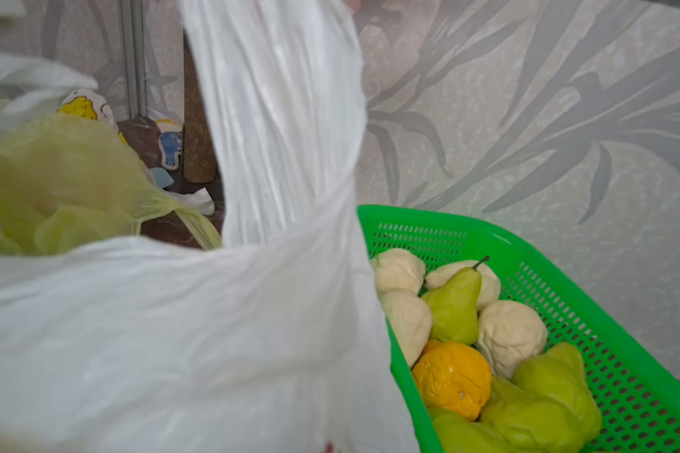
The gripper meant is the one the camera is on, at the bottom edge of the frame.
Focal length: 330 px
Depth-wise, along the approach, the pear near <451, 301> lies in front of the fingers by 248 millimetres.
To bring the tool in line with the pear near <451, 301>, nudge it right.
To bring the tool in line with the green basket near <661, 425>, nudge it right.
From the lens, the green basket near <661, 425> is about 284 millimetres away.
